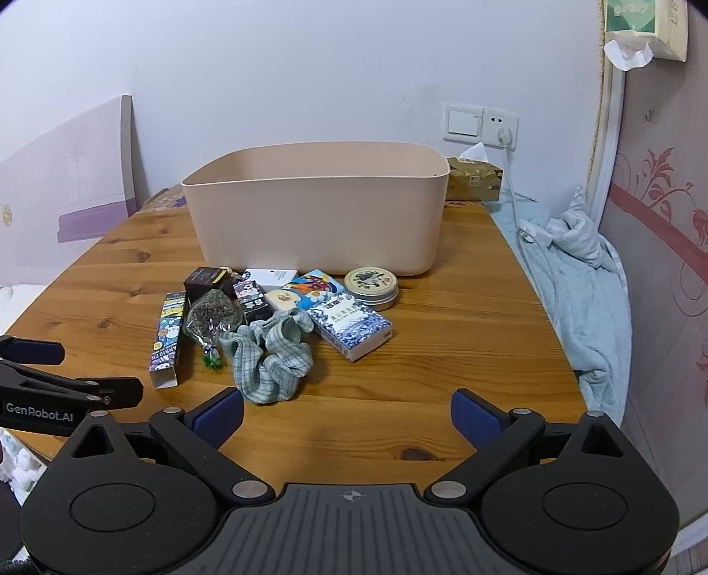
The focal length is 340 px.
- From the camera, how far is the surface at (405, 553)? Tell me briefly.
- The depth is 0.039 m.
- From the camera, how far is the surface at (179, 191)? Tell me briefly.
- The depth is 0.731 m.
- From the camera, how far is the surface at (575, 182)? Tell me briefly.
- The depth is 0.692 m.
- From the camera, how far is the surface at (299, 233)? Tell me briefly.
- The depth is 0.335 m.
